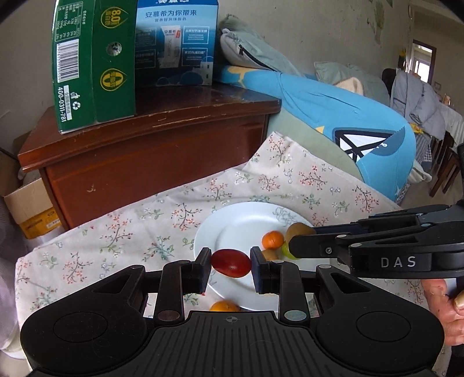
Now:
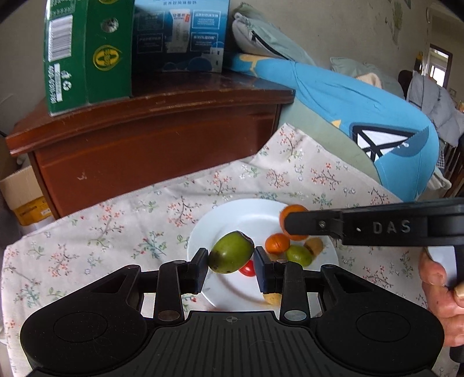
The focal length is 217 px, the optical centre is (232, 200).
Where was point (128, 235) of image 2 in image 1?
[138, 241]
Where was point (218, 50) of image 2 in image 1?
[208, 64]
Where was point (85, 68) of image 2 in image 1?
[92, 90]
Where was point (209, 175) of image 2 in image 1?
[206, 183]
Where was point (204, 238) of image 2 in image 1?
[207, 239]
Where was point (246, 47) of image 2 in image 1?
[234, 60]
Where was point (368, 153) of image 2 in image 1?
[350, 154]
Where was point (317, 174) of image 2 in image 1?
[305, 176]
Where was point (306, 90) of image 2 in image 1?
[291, 100]
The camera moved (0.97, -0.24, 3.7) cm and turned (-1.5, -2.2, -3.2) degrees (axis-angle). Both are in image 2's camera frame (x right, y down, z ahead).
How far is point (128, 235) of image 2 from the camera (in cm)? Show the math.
In image 1: (138, 241)
Lens distortion: too large to triangulate
Depth ≈ 27.9 cm
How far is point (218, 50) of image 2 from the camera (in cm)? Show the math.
In image 1: (208, 64)
Lens distortion: too large to triangulate
Depth ≈ 43.2 cm
